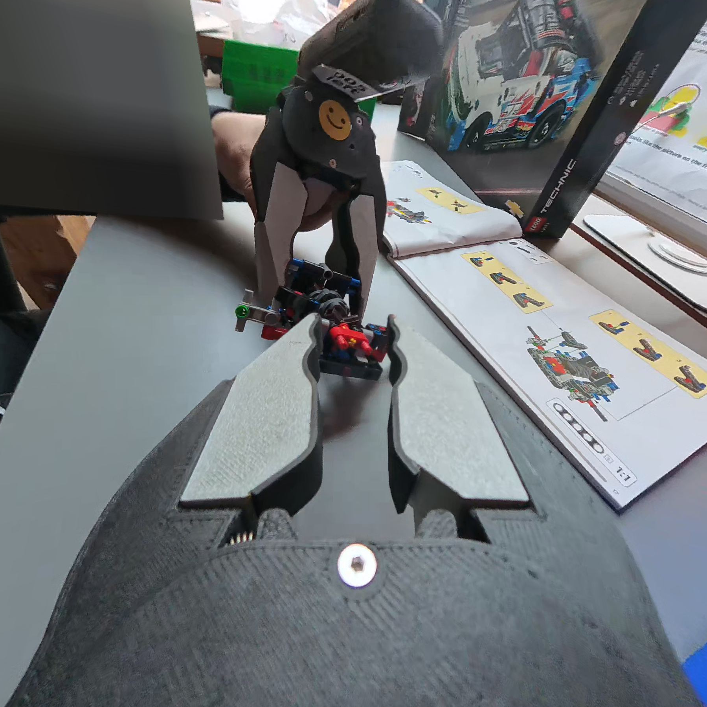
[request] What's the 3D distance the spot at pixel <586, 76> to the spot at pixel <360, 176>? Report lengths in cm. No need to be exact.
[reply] about 27cm
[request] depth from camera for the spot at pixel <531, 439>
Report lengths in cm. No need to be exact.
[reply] about 8cm
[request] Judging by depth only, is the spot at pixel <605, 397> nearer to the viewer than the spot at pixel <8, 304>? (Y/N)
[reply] Y
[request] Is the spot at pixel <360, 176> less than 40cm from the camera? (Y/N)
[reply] Y
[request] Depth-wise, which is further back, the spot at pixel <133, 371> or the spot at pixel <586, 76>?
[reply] the spot at pixel <586, 76>
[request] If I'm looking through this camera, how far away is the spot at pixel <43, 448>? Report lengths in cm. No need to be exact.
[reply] about 17cm
